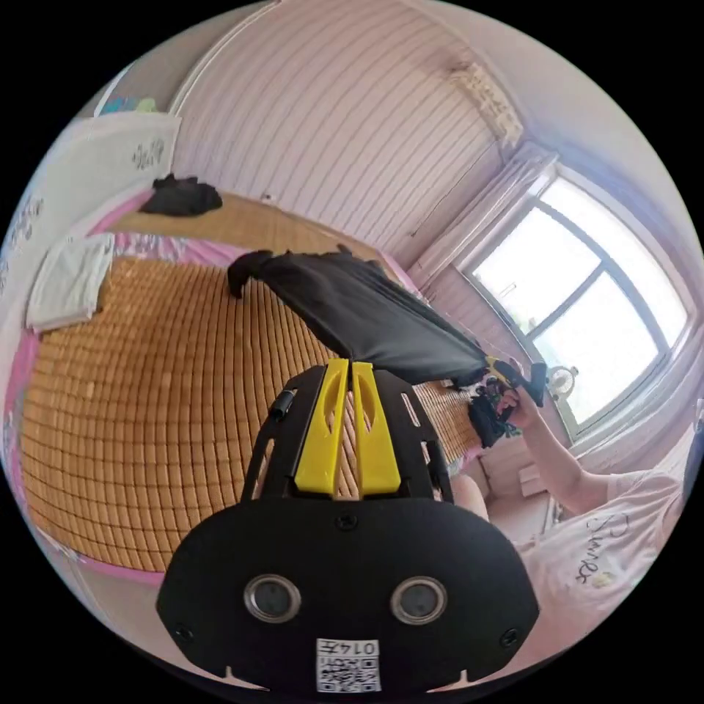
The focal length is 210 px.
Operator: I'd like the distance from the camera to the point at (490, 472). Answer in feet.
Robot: 5.4 ft
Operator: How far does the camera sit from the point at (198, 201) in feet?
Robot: 2.6 ft
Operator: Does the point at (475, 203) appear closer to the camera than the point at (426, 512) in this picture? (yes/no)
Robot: No
